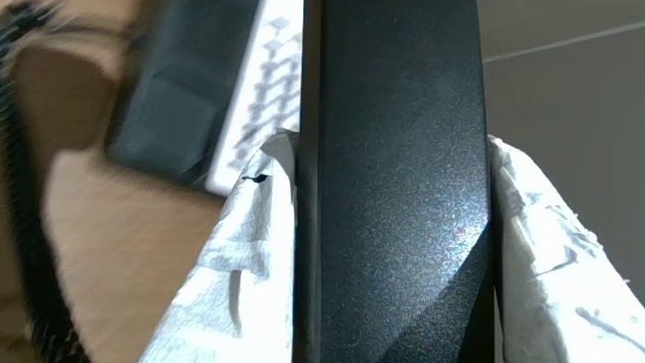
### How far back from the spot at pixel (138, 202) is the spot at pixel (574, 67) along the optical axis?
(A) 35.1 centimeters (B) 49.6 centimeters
B

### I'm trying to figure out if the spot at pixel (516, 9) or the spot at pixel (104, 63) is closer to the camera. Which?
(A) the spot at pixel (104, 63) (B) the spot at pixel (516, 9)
A

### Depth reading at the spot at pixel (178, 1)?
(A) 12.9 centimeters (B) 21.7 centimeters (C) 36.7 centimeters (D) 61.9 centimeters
C

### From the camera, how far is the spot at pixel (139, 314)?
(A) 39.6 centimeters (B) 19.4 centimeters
A

